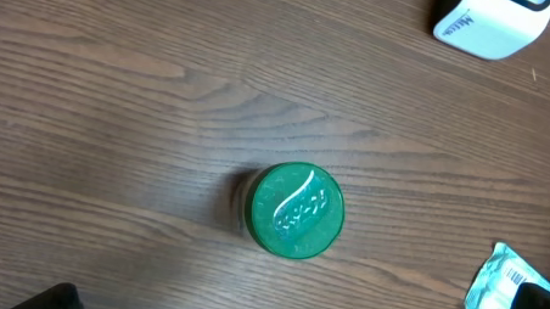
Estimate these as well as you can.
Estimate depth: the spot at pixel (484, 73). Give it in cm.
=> 41.7 cm
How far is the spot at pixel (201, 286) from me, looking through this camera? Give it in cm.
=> 32.0 cm
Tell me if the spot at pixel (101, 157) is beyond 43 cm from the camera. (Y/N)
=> N
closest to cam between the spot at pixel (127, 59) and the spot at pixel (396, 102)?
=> the spot at pixel (127, 59)
